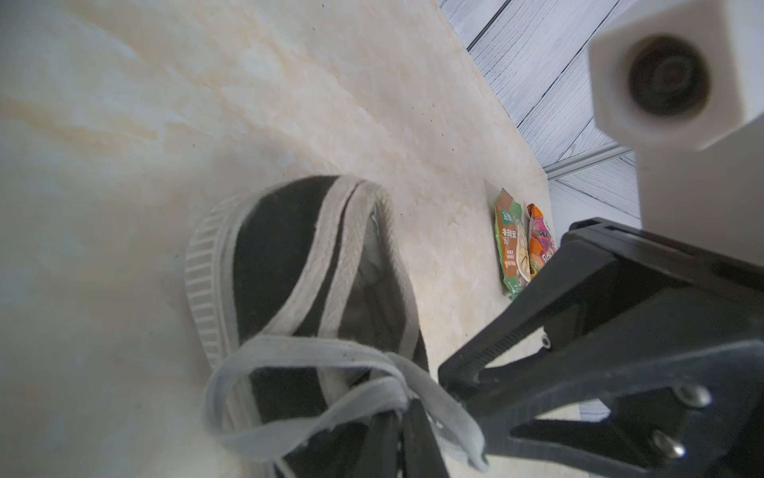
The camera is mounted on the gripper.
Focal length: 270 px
If this were one lens of a stereo pair, which would show the larger disparity between left and right images: the shoe seen at (301,292) or the green packet seen at (507,224)? Answer: The shoe.
Drawing a vertical line through the green packet seen at (507,224), how many of the shoe seen at (301,292) and the green packet seen at (507,224) lie strictly to its left in the picture: none or one? Answer: One.
Which direction, left or right, is a sideways-moving arm going if it passes over the shoe seen at (301,292) before the green packet seen at (507,224)? Answer: Right.
If the true camera distance of the green packet seen at (507,224) were mistakenly recorded as the distance of the shoe seen at (301,292), would the recorded value for the shoe seen at (301,292) be too low or too high? Answer: Too high.
